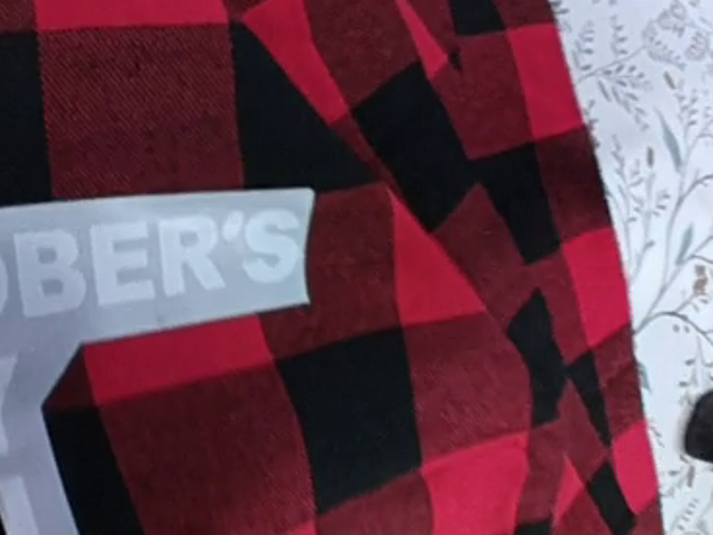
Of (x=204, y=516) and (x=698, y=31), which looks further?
(x=698, y=31)

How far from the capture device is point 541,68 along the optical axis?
8.18 inches

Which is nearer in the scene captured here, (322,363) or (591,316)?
(322,363)

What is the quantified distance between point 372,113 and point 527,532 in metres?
0.13

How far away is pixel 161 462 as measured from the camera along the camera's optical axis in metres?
0.12

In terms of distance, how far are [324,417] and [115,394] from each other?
4.5 centimetres

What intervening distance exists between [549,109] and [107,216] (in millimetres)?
149

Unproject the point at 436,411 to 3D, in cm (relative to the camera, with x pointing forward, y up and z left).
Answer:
(15.9, -3.5, -2.0)

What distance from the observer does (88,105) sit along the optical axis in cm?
11.9

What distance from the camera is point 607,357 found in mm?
228

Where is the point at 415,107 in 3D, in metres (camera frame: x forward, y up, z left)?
(0.176, 0.043, -0.016)

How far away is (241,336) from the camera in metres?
0.13

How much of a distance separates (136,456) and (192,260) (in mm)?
41

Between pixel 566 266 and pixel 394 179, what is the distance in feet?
0.26

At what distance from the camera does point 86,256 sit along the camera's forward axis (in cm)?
12.1

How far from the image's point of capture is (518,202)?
0.660 ft

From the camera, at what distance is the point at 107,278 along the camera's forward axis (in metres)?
0.12

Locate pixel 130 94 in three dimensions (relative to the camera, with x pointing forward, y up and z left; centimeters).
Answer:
(12.3, 3.4, 4.5)

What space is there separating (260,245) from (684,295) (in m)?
0.22

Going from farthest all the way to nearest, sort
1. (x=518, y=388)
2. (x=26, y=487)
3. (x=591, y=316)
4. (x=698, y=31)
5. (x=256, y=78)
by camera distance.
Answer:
(x=698, y=31) → (x=591, y=316) → (x=518, y=388) → (x=256, y=78) → (x=26, y=487)

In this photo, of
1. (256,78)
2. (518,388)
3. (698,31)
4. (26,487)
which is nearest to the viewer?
(26,487)

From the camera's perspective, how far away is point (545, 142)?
0.21 m
